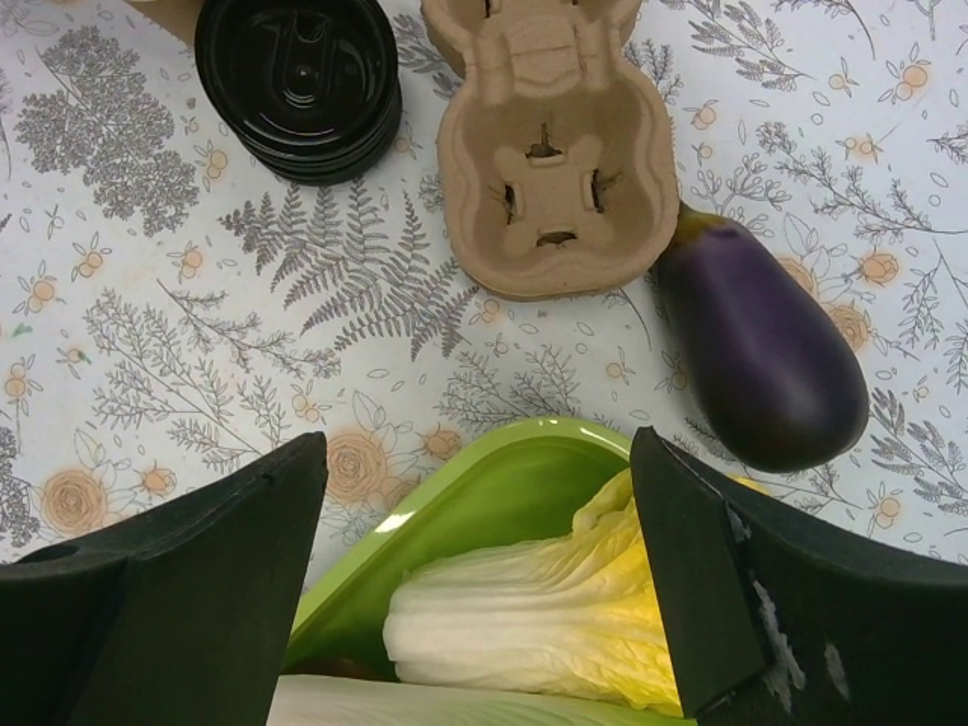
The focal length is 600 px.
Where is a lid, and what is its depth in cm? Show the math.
Pixel: (297, 74)
Endpoints: (206, 92), (400, 92)
Size in the image = 400 - 206 = 194 px
Physical size ~ 8.7 cm
Distance from the camera = focal length * physical size / size in the image = 600 * 8.7 / 194 = 26.9 cm
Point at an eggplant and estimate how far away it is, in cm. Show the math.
Pixel: (778, 386)
Endpoints: (688, 381), (809, 295)
Size in the image = sqrt((809 - 688)**2 + (381 - 295)**2) = 148 px
Physical size ~ 6.8 cm
Distance from the camera = focal length * physical size / size in the image = 600 * 6.8 / 148 = 27.6 cm
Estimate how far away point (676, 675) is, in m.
0.118
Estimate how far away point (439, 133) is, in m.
0.268
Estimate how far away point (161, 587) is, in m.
0.074
